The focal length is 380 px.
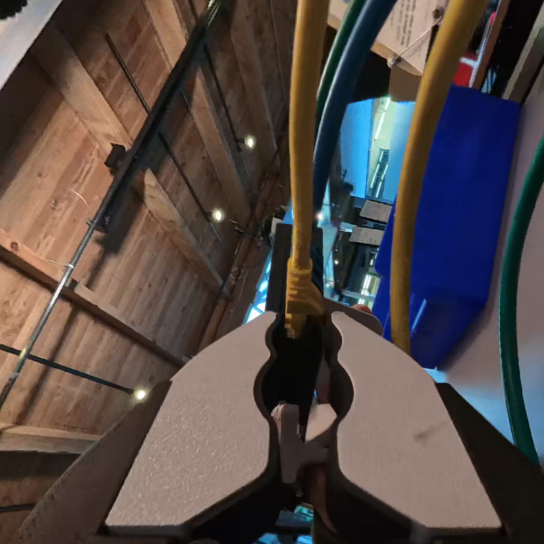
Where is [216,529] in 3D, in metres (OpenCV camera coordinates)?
(-0.009, 0.044, 0.060)

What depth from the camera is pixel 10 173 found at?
9.693 ft

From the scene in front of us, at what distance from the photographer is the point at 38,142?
3109 millimetres

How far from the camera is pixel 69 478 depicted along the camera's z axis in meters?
0.068

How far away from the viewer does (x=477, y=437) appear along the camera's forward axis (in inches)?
2.80

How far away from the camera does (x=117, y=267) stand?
13.462ft

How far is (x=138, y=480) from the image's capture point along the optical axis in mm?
67

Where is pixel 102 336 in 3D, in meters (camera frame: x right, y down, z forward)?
(-1.706, 0.726, 4.043)

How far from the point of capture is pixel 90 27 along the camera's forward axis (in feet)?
11.188

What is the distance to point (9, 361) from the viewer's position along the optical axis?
3.123 metres

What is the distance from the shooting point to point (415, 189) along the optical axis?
104mm

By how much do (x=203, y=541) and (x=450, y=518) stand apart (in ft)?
0.134

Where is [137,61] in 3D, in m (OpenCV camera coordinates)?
(-1.145, -1.776, 3.934)
